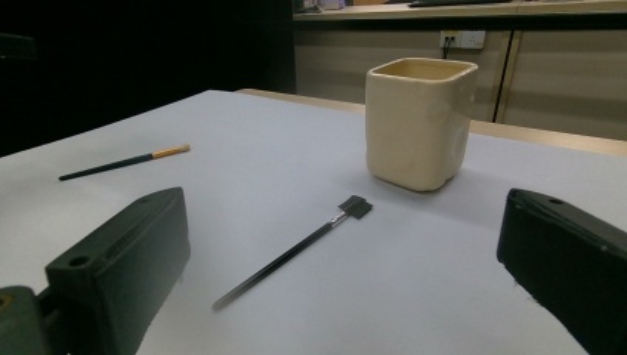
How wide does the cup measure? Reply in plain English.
The width of the cup is 9.9 cm.
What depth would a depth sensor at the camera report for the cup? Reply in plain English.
Measured from the camera, the cup is 27.3 cm away.
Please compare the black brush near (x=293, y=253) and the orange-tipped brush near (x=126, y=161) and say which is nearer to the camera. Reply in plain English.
Measured from the camera, the closer of the black brush near (x=293, y=253) and the orange-tipped brush near (x=126, y=161) is the black brush.
